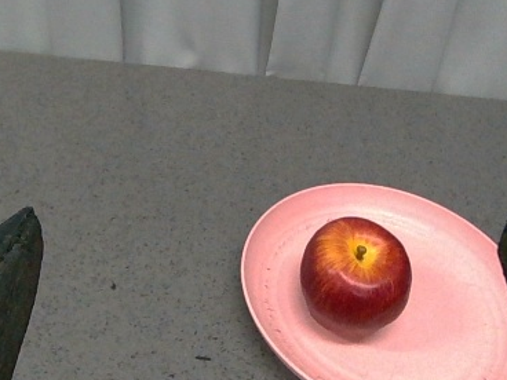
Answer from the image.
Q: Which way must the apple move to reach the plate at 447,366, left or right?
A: Right.
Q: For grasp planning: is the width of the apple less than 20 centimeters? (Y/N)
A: Y.
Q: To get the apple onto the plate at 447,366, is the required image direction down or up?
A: Down.
